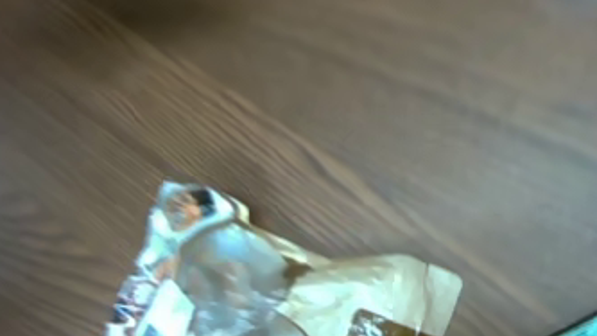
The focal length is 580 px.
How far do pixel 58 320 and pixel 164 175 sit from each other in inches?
5.57

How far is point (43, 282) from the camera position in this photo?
0.483 m

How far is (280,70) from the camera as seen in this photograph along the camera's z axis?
1.481 feet

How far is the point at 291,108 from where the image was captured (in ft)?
1.456

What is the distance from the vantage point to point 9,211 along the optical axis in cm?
50.4

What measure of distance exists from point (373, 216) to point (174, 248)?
14.1 centimetres

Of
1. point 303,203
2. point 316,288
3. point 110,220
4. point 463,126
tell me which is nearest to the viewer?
point 316,288

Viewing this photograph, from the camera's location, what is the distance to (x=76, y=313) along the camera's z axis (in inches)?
18.47

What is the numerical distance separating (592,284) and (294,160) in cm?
22.3

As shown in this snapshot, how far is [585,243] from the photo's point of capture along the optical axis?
36.4 cm

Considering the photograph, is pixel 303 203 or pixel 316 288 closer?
pixel 316 288

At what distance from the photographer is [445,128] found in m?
0.406

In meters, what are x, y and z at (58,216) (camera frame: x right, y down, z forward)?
(-0.192, 0.039, 0.489)

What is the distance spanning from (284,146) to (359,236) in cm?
8.9

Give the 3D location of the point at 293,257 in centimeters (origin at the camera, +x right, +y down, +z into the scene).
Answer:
(-0.3, 6.2, 40.4)

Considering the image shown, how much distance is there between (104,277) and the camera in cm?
46.7

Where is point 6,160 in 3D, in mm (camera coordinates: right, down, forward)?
(-243, -6, 514)

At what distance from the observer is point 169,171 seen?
466 millimetres

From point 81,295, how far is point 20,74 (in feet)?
0.653

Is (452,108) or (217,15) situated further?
(217,15)

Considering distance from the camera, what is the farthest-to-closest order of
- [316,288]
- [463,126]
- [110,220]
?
[110,220] → [463,126] → [316,288]

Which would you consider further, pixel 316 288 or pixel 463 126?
pixel 463 126

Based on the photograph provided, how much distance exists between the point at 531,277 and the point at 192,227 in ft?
0.765
